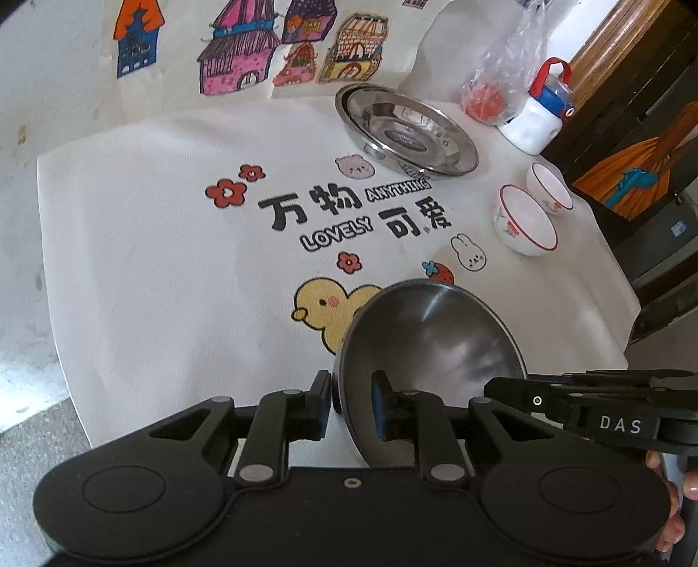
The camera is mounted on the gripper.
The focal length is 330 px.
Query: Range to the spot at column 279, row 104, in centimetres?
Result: 30.4 centimetres
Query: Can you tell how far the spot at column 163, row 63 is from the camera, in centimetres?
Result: 19.5 centimetres
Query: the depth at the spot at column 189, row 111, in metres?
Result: 0.253 metres
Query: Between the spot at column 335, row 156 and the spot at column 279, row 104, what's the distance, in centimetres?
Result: 9.9 centimetres
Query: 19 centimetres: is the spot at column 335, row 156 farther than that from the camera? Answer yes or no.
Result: Yes
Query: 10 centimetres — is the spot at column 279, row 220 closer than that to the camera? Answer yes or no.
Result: No
